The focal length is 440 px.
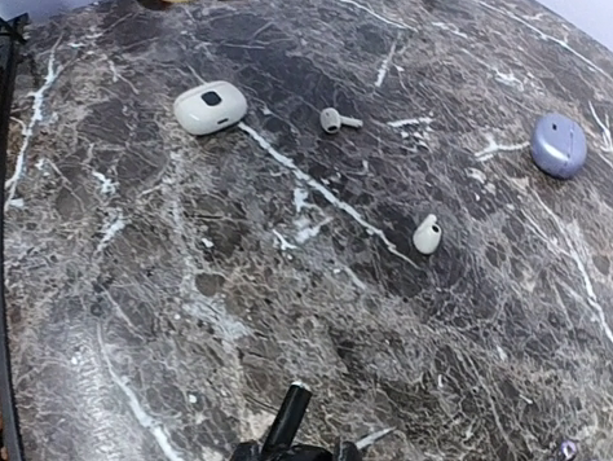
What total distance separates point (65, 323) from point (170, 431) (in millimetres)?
91

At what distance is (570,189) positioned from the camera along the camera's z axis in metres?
0.30

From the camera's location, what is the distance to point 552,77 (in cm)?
40.2

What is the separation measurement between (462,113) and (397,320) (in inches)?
8.05

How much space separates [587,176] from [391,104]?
0.574 feet

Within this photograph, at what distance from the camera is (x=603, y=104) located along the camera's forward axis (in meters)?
0.38

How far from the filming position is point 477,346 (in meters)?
0.22

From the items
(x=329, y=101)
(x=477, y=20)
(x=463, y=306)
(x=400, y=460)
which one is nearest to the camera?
(x=400, y=460)

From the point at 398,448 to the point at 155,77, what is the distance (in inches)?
14.09

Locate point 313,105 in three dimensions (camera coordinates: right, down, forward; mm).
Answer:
(6, -101, 348)

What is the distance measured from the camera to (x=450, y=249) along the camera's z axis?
264 millimetres

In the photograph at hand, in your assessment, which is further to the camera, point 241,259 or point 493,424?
point 241,259

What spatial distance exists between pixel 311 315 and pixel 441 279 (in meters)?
0.08

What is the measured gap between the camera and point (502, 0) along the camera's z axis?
52.9 centimetres

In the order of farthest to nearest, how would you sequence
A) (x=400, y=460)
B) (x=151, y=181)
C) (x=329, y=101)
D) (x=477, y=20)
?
(x=477, y=20), (x=329, y=101), (x=151, y=181), (x=400, y=460)

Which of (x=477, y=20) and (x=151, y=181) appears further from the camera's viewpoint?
(x=477, y=20)

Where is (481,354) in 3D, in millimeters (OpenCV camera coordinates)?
(95, 66, 221)

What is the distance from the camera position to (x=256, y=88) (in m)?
0.36

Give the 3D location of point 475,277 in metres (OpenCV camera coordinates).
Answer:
(0.101, 0.028, 0.251)

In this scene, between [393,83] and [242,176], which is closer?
[242,176]

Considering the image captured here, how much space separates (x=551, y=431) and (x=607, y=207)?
188mm

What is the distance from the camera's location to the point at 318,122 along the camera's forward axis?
0.34 meters

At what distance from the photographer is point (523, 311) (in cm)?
23.7
